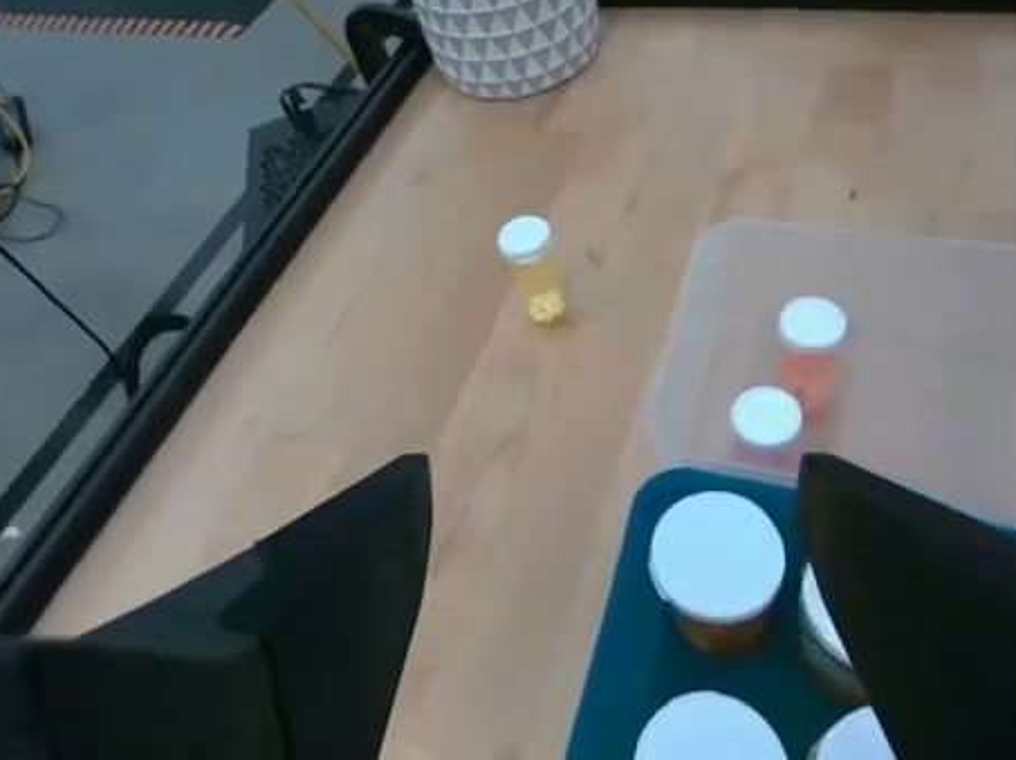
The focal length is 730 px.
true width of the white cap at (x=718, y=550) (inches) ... 2
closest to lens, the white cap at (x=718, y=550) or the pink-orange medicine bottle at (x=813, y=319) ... white cap
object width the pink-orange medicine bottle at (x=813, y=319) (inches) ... 1
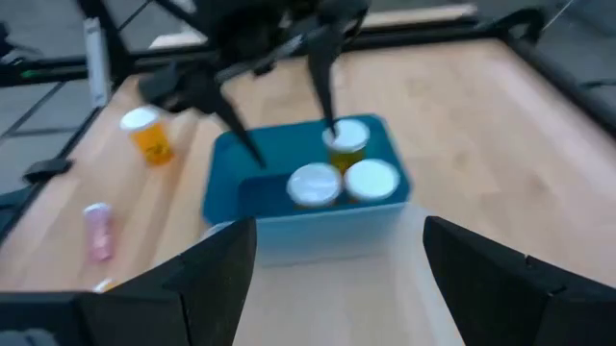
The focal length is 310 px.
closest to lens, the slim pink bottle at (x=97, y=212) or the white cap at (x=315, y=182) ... white cap
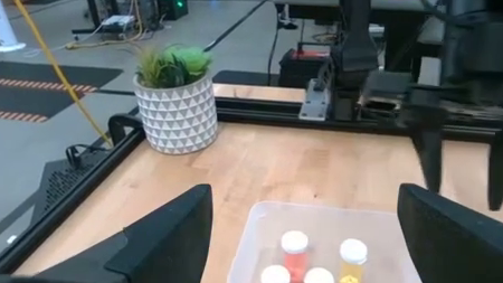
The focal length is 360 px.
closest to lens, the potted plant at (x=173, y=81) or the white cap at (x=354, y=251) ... white cap
